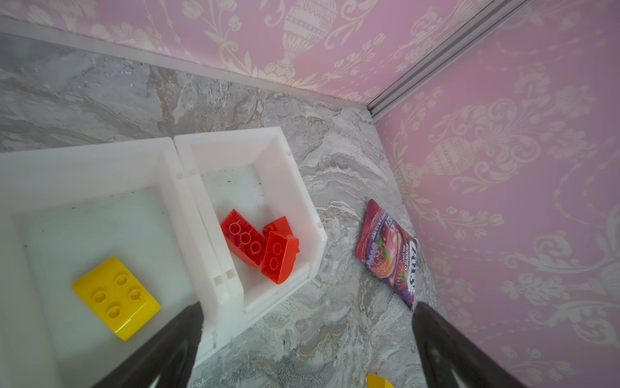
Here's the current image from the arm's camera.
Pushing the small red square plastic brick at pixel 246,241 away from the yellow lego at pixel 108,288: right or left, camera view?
Right
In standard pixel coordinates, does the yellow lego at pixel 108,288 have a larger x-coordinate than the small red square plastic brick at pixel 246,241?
No
